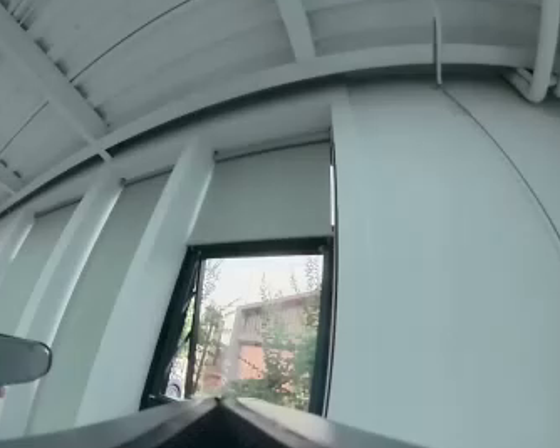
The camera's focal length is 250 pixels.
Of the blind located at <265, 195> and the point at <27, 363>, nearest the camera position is the point at <27, 363>.
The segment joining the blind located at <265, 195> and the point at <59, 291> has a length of 142 cm.
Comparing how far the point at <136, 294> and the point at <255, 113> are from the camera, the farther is the point at <255, 113>.
